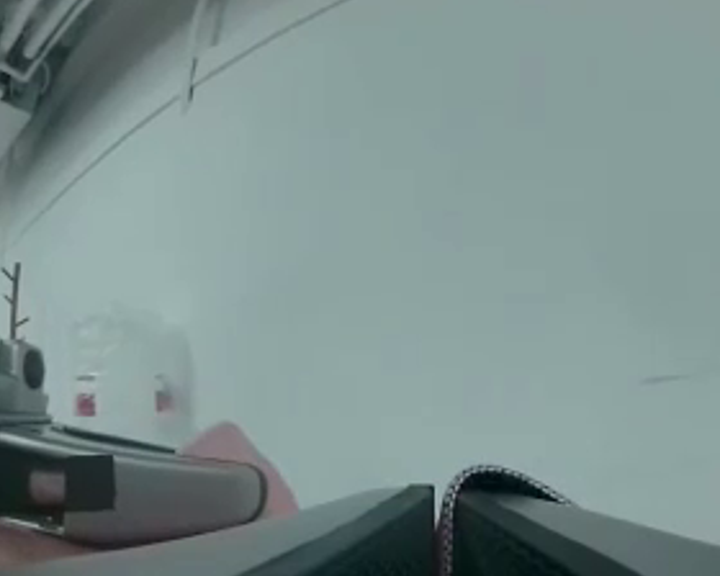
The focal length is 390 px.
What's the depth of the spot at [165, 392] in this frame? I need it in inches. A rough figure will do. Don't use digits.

Forty inches.

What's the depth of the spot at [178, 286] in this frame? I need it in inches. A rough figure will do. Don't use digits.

Forty-four inches.

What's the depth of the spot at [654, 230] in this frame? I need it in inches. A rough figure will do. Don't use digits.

Twenty inches.

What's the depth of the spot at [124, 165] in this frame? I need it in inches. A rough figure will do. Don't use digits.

Fifty-eight inches.

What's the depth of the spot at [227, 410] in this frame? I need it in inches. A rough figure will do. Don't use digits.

Thirty-seven inches.

